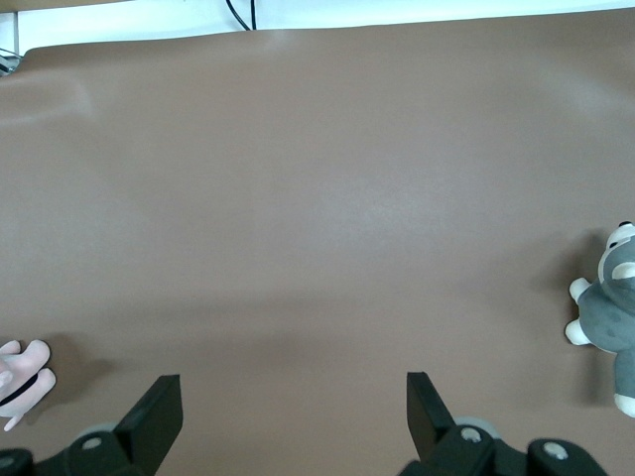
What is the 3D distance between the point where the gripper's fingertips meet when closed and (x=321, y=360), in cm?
51.7

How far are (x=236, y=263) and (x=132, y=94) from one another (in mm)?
353

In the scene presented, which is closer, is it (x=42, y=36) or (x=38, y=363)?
(x=38, y=363)

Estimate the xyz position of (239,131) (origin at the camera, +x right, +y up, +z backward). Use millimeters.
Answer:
(-141, 190, -671)

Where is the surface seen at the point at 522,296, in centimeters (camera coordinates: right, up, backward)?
(34.7, -9.7, -65.4)

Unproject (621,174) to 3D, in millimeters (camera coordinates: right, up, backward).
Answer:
(518, 113, -653)

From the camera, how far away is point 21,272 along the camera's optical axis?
672 millimetres

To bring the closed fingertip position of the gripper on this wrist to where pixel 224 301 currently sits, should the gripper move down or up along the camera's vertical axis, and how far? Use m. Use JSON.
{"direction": "down", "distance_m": 0.048}

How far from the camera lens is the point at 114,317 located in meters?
0.67

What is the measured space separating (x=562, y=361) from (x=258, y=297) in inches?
20.91

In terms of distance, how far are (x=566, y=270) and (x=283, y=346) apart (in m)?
0.50

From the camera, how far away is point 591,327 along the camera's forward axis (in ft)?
1.96

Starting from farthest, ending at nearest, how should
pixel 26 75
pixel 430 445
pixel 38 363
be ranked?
pixel 26 75
pixel 38 363
pixel 430 445

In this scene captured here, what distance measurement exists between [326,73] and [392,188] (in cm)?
23.2

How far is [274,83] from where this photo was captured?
26.44 inches

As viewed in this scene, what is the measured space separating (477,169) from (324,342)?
0.40m

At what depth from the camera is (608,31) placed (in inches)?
25.90

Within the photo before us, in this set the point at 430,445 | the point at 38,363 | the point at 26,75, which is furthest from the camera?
the point at 26,75

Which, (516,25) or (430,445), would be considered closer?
(430,445)

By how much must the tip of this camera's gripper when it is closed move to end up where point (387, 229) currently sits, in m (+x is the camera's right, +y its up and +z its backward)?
(0.127, 0.077, -0.498)

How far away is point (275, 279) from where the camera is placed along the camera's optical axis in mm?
664

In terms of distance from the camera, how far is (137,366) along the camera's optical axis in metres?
0.67

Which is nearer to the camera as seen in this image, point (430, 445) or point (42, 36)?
point (430, 445)

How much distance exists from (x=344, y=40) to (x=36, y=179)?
1.968ft

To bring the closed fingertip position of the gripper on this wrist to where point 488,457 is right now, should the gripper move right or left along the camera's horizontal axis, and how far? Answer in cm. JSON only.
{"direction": "right", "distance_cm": 5.3}

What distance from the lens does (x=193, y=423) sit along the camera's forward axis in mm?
661

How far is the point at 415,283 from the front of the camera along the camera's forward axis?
659 millimetres
